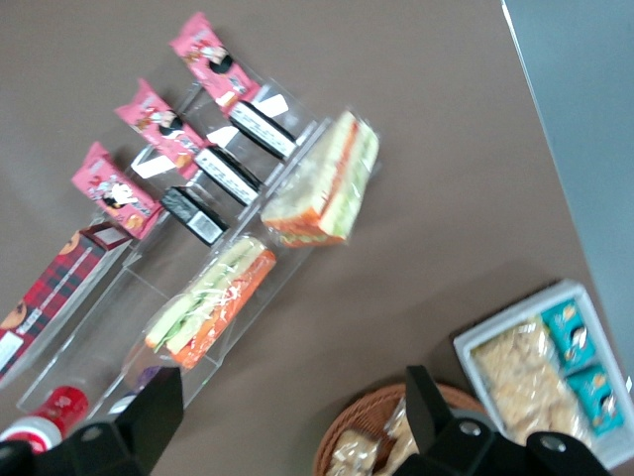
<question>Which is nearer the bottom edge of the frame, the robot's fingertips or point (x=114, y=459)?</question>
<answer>point (x=114, y=459)</answer>
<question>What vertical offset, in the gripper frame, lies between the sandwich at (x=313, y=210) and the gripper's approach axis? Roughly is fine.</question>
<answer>up by 56mm</answer>
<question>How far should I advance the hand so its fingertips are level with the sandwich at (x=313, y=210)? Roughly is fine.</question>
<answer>around 146mm</answer>
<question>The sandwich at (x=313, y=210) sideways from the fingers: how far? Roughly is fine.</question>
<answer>right by 3mm</answer>
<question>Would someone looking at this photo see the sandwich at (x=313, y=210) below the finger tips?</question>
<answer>no</answer>
